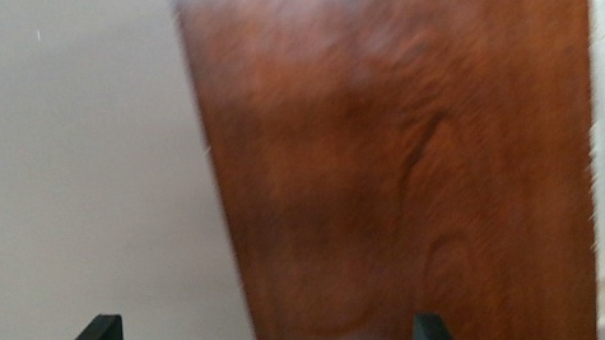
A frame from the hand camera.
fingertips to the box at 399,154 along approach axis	17 cm
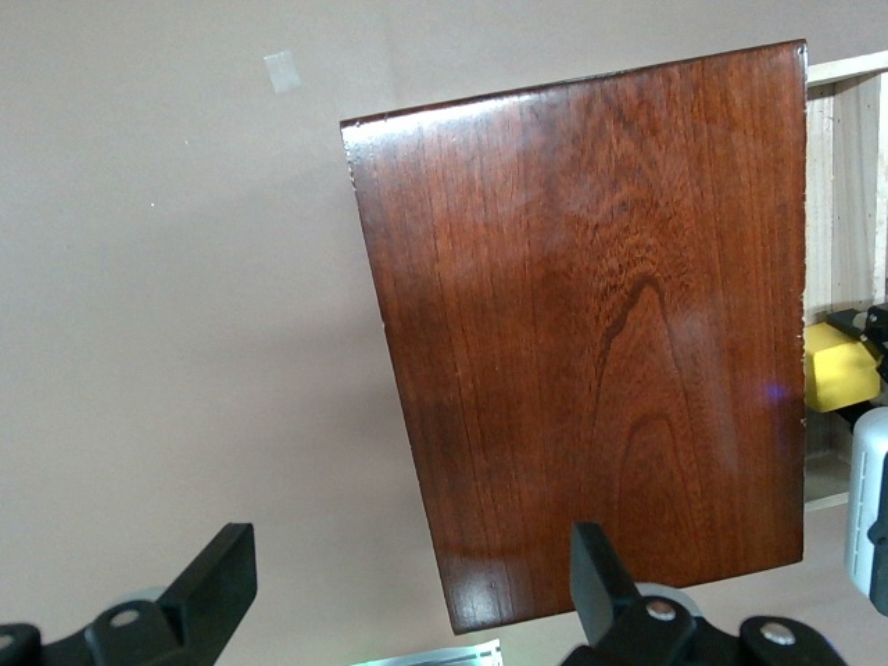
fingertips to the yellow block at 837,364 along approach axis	23 cm
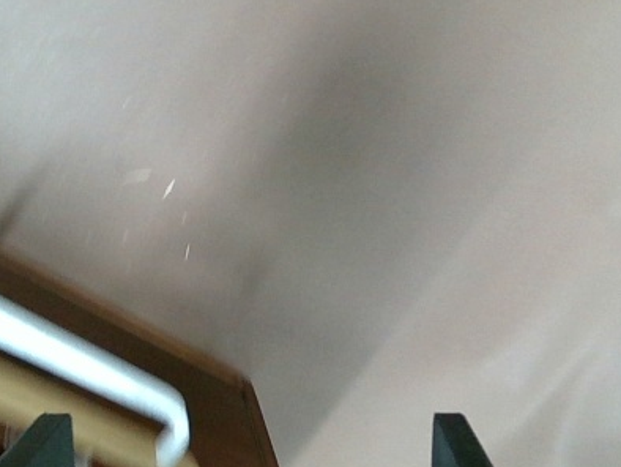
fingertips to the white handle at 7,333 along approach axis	10 cm
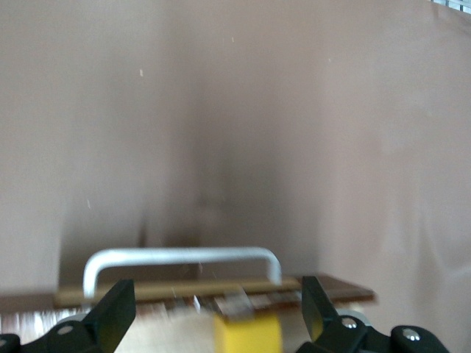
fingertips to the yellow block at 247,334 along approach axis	7 cm
